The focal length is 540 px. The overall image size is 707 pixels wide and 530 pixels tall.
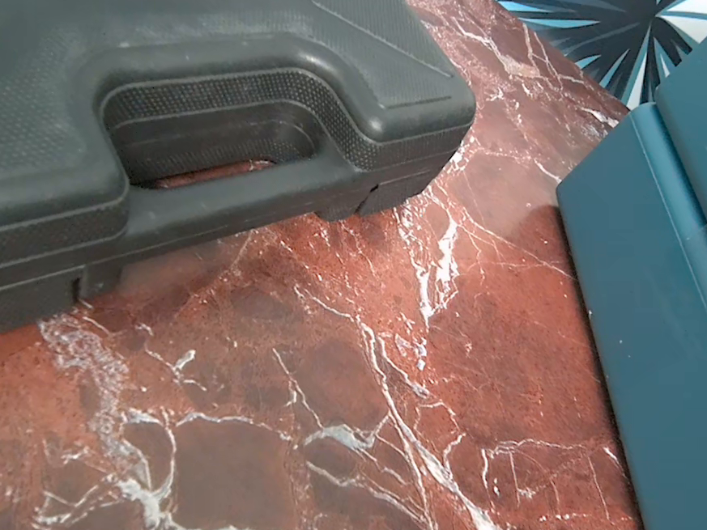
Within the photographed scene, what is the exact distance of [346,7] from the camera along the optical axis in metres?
0.24

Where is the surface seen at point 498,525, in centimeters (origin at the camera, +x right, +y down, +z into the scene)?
(5.8, 9.8, 21.8)

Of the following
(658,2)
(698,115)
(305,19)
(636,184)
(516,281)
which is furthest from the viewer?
(658,2)

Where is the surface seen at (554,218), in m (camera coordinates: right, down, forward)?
(0.122, -0.026, 0.334)

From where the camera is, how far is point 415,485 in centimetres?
21.3

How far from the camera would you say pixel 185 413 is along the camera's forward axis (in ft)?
0.63

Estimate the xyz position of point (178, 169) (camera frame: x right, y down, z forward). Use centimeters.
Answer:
(-7.3, -3.7, 22.7)

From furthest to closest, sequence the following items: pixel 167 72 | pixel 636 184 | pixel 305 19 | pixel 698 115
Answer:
1. pixel 636 184
2. pixel 698 115
3. pixel 305 19
4. pixel 167 72

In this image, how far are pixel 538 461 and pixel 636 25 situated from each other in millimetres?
367

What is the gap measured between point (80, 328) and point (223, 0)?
0.13 metres

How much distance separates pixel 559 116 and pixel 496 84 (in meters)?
0.05

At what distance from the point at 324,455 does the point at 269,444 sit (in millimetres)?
22

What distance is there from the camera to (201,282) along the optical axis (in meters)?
0.22

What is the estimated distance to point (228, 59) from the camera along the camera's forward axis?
19.8 centimetres

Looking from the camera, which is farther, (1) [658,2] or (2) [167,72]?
(1) [658,2]

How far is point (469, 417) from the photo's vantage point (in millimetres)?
238

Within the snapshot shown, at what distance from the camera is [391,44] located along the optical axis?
0.24 metres

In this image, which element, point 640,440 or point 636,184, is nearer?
point 640,440

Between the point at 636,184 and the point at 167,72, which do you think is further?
the point at 636,184

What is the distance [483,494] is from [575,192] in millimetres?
168

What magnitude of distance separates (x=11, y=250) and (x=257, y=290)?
0.10m

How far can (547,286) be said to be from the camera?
30.1 cm

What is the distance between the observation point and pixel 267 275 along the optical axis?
233 millimetres
